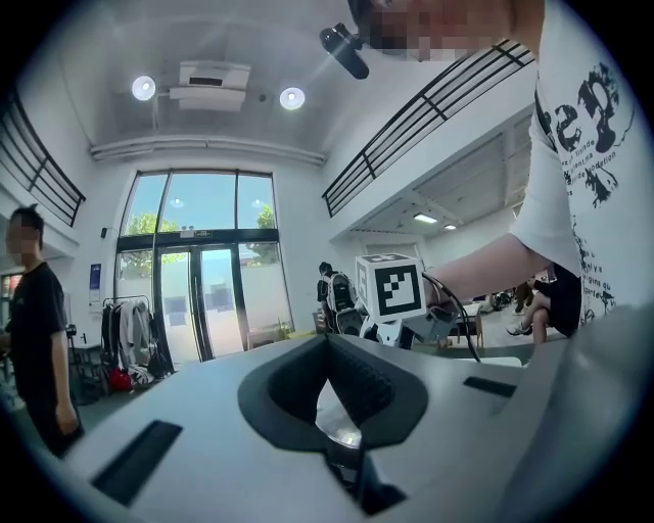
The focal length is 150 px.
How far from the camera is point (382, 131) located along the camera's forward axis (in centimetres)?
261.4

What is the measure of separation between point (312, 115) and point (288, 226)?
3.323m

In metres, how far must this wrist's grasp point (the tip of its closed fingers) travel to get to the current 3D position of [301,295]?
3.491

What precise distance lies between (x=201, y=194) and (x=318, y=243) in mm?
3248

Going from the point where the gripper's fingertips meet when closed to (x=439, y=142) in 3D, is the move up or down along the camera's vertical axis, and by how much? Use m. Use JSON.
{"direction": "up", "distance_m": 1.904}

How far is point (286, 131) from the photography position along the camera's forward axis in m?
3.775

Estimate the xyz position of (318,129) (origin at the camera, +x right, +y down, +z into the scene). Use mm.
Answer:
(-254, -3994, 3893)

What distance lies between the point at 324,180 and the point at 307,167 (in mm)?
754

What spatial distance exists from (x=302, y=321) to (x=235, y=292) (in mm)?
1584

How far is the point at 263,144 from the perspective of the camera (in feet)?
11.085

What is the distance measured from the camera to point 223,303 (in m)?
2.736

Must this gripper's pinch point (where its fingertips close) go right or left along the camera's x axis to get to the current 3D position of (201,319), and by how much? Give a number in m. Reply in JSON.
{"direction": "left", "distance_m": 2.446}

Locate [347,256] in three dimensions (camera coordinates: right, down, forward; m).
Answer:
(0.613, -0.088, 4.428)

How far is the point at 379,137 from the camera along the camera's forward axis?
2.793 metres

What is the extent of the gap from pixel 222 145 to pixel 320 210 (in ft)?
10.542

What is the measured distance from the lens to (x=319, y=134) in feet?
13.288

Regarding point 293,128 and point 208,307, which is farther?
point 293,128

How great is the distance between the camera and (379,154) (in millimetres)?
2822

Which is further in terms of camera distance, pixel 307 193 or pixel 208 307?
pixel 307 193

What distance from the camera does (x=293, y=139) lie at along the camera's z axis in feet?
13.301

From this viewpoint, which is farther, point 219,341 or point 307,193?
point 307,193

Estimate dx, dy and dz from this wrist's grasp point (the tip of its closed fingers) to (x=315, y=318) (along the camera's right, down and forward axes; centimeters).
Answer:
(-23.9, 112.9, 290.7)

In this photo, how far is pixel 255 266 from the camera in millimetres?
3304

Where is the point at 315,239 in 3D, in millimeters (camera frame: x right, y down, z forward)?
(-301, -538, 4034)

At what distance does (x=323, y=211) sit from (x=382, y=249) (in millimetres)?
2494
